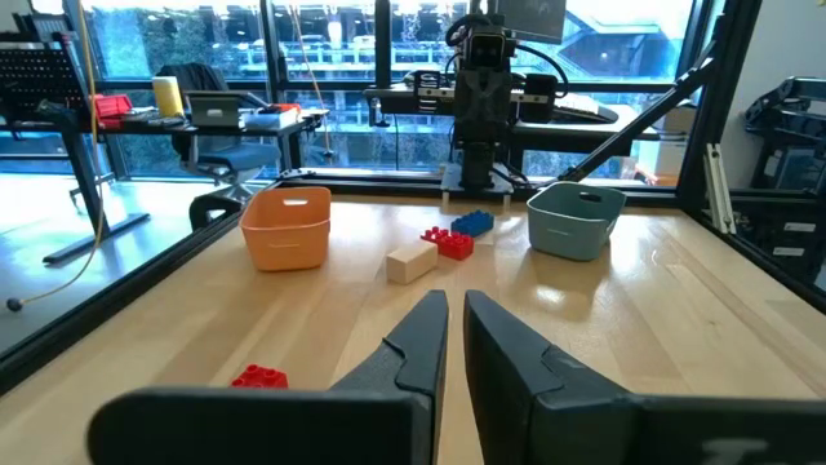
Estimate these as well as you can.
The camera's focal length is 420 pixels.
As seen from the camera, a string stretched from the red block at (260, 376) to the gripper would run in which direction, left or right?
right
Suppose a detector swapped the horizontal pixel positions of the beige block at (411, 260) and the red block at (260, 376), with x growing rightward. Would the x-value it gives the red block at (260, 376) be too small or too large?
too large
